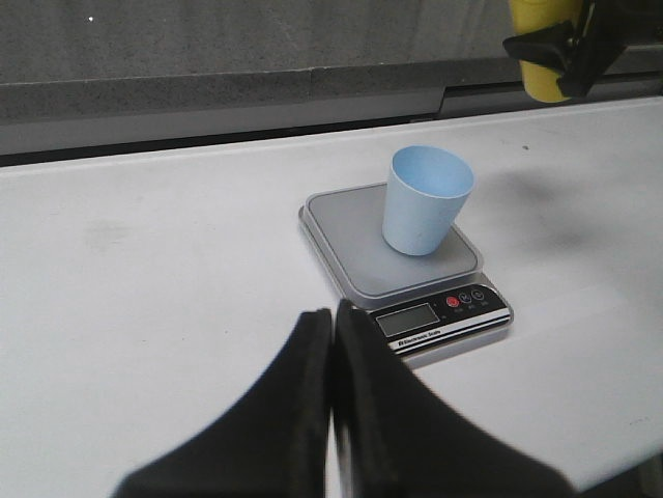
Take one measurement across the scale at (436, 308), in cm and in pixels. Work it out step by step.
Physical size ≈ 20.7 cm
Edge pixels: (335, 191), (478, 346)
Apparent size = sqrt((478 - 335)^2 + (346 - 191)^2) = 211 px
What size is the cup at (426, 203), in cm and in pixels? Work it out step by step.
Physical size ≈ 10.0 cm
Edge pixels: (415, 255), (438, 148)
Apparent size = sqrt((438 - 415)^2 + (255 - 148)^2) = 109 px
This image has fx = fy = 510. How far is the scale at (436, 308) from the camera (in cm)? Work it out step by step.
Distance from the camera = focal length * physical size / apparent size = 510 * 20.7 / 211 = 50.0 cm
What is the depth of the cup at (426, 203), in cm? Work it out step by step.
Distance from the camera = focal length * physical size / apparent size = 510 * 10.0 / 109 = 46.8 cm
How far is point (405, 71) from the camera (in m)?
0.662
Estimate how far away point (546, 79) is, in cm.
46.8
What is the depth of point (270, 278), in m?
0.485
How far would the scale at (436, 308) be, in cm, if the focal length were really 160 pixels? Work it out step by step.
Distance from the camera = focal length * physical size / apparent size = 160 * 20.7 / 211 = 15.7 cm
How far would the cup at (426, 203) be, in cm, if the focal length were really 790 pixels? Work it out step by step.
Distance from the camera = focal length * physical size / apparent size = 790 * 10.0 / 109 = 72.5 cm
